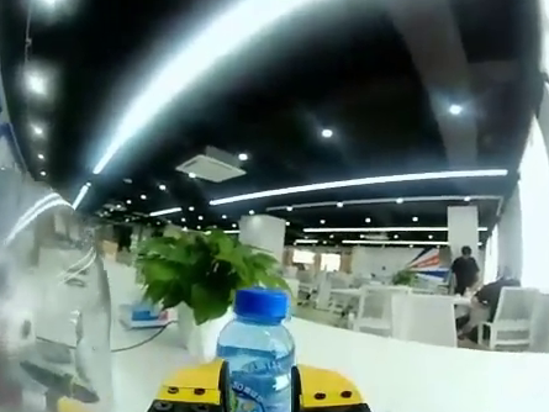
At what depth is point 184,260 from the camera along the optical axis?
1.667ft

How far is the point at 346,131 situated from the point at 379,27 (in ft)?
4.857

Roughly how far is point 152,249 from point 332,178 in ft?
12.286

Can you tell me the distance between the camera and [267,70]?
2315mm

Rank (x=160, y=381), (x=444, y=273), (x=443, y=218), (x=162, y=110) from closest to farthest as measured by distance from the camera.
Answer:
(x=160, y=381), (x=162, y=110), (x=444, y=273), (x=443, y=218)

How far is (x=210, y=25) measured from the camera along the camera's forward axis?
5.866 ft

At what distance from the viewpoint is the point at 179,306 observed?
0.580 metres

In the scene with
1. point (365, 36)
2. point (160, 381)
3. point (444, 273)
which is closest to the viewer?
point (160, 381)

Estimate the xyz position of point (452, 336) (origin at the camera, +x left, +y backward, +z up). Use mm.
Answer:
(-961, -1020, -649)

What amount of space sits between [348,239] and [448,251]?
195.7 cm

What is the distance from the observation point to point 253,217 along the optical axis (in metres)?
5.242

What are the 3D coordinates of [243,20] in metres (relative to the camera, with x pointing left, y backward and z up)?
(0.228, -1.756, 1.557)

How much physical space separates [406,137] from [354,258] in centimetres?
253.5

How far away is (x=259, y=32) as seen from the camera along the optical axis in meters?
1.880

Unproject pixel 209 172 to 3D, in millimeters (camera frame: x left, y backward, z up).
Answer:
(1086, -4271, 584)

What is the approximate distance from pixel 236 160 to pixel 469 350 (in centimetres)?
373.9

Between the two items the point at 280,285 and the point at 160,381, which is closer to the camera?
the point at 160,381

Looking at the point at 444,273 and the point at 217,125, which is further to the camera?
the point at 444,273

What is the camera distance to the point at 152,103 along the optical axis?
106.38 inches

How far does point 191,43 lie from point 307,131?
172.1cm

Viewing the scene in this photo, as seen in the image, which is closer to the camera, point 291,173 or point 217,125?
point 217,125

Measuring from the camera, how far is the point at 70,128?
9.768 feet

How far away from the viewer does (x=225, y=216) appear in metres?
5.259
